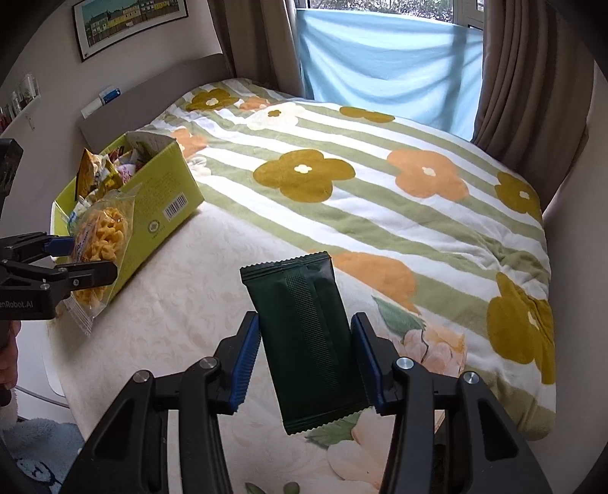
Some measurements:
- camera distance difference the headboard near column 151, row 99 vs the dark green snack packet near column 304, row 334: 0.748 meters.
- the snack box near column 167, row 198 observed depth: 0.268 meters.
- point-to-point distance the dark green snack packet near column 304, row 334–the headboard near column 151, row 99: 1.461 meters.
